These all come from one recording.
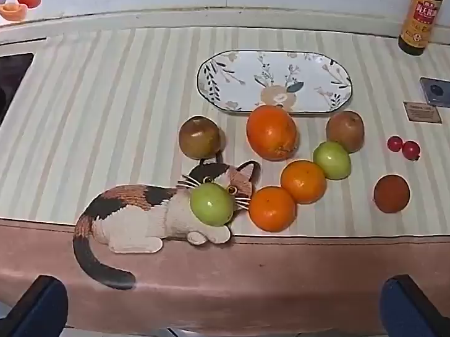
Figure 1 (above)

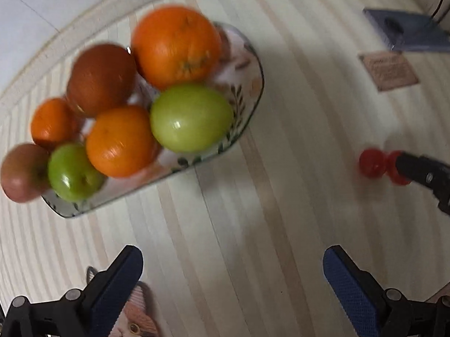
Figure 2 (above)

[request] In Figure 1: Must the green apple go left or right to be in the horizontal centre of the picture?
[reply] left
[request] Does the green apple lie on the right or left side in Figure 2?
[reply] left
